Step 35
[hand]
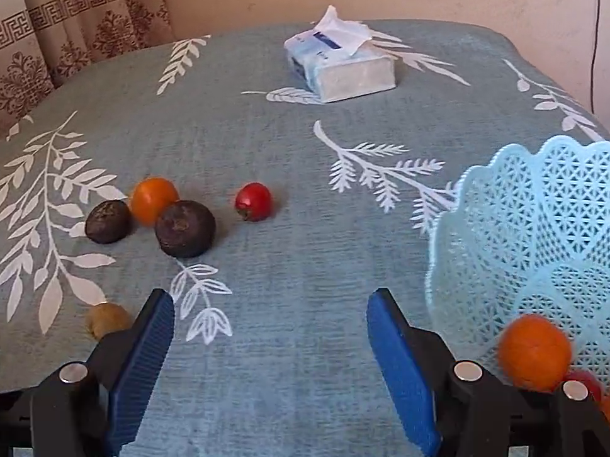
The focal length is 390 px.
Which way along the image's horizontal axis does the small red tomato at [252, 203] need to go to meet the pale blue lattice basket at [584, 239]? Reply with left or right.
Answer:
right
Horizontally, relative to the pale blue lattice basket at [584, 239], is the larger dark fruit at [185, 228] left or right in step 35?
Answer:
left
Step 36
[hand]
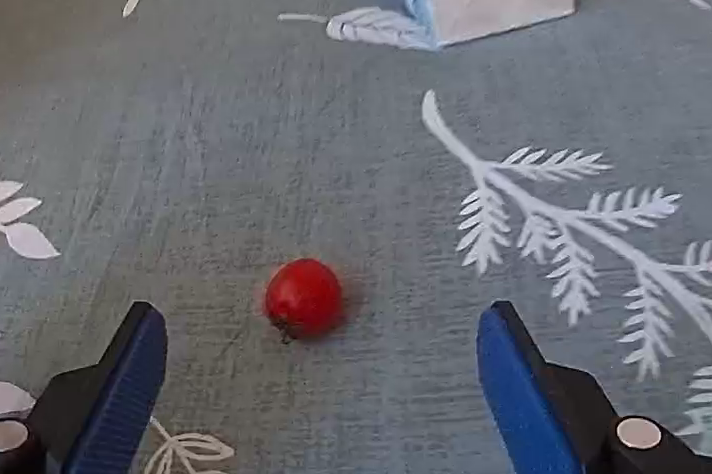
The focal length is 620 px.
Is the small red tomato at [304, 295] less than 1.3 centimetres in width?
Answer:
No.
